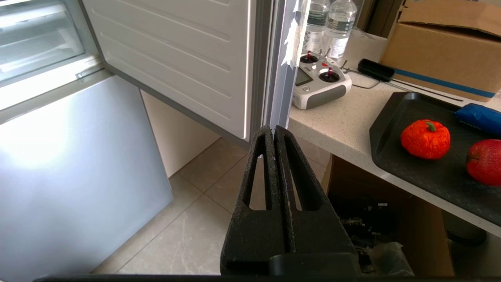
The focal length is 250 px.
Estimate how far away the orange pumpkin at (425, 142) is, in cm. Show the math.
Real span ≈ 7.3 cm
Endpoints: (425, 119), (425, 159)
Span in pixels = 159 - 119 = 40 px
Distance = focal length · real span / span in pixels = 250 · 7.3 / 40 = 45.6 cm
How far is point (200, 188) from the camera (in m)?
1.381
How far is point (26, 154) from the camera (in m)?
0.657
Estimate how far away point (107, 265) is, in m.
1.088
